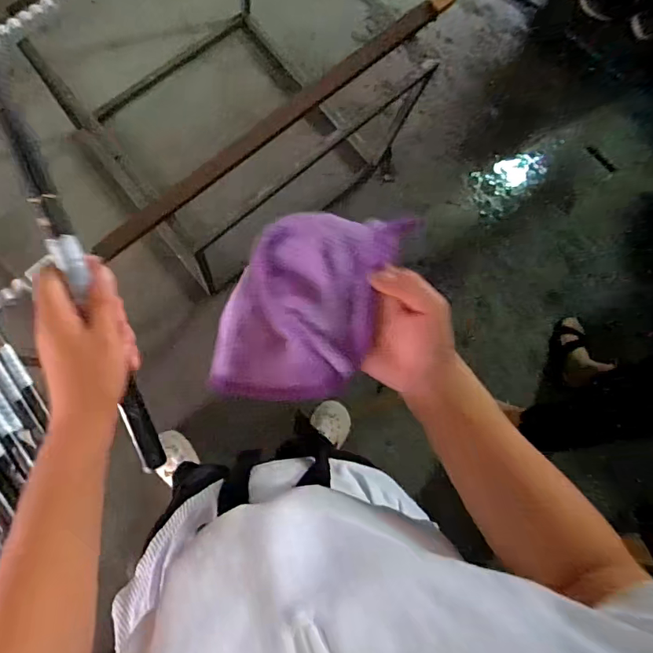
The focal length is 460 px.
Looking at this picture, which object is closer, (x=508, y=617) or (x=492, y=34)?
(x=508, y=617)

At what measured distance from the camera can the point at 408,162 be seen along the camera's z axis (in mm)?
1548

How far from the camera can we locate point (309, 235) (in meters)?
0.33

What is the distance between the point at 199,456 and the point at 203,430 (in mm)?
70

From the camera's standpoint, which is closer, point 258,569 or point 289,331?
point 258,569

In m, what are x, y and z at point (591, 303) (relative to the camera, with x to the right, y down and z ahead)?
(0.517, -0.048, 0.972)

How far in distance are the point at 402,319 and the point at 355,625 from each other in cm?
20.5

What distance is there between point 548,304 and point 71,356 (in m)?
1.12

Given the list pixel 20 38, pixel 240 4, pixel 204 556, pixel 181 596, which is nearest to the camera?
pixel 181 596

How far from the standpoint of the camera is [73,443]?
0.991ft

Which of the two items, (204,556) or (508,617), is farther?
(204,556)

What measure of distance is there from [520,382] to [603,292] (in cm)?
32.7

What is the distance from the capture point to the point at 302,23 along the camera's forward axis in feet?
4.88

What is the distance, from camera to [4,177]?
4.030 feet

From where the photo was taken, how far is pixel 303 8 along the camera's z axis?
4.818ft

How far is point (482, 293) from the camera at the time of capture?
1.35 metres

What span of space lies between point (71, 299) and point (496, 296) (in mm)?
1167

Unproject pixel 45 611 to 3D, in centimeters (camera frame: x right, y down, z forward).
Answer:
(-18.6, 18.7, 28.9)

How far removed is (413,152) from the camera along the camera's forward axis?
1.53m

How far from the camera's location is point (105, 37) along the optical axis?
1375 mm

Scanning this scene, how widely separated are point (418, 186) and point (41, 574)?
58.97 inches

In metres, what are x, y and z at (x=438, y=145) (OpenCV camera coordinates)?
(0.343, -0.573, 1.472)

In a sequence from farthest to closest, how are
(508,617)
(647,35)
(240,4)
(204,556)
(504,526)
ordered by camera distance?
(647,35) > (240,4) > (504,526) > (204,556) > (508,617)
